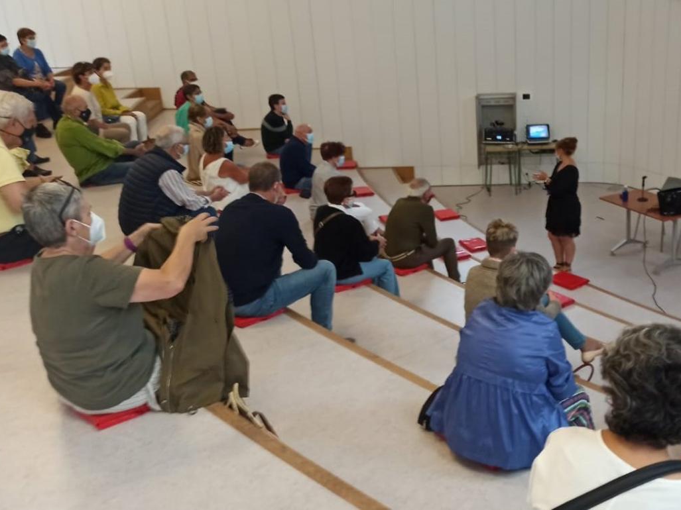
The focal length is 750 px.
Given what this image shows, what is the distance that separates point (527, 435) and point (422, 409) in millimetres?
575

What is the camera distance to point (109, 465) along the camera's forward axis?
3.16 metres

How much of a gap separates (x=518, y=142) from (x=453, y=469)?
8079 millimetres

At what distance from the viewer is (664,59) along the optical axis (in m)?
9.45

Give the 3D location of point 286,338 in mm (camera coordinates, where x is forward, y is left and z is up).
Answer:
(4602, 333, -514)

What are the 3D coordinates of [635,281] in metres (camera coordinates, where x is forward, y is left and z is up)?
(7.58, -3.01, -0.27)

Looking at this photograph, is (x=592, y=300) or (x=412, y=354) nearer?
(x=412, y=354)

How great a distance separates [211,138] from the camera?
6690mm

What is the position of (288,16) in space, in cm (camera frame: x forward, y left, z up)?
(1094, 75, 348)

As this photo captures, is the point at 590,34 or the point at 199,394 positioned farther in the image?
the point at 590,34

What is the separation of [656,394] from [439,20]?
9.63 m

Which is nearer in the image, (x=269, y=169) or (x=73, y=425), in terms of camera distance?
(x=73, y=425)

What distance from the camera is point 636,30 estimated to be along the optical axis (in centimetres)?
980

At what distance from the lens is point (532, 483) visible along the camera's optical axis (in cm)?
193

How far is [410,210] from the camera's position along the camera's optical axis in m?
6.58

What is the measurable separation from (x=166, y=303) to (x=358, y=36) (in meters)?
8.14

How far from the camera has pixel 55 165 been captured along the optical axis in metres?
8.00

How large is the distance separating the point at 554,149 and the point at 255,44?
15.2 ft

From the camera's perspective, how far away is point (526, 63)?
1059 cm

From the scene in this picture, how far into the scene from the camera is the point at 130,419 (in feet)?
11.4

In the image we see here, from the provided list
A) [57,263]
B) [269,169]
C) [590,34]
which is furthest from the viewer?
[590,34]

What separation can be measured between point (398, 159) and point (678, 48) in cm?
410

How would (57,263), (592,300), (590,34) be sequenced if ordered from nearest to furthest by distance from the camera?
(57,263)
(592,300)
(590,34)
